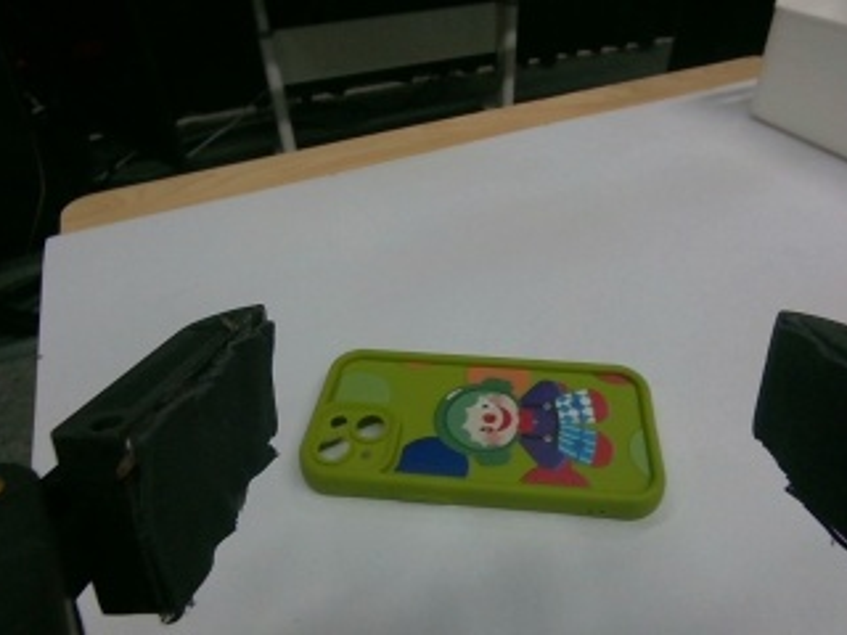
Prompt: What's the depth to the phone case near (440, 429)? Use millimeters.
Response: 246 millimeters.

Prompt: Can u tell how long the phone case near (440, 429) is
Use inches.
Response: 5.8 inches.

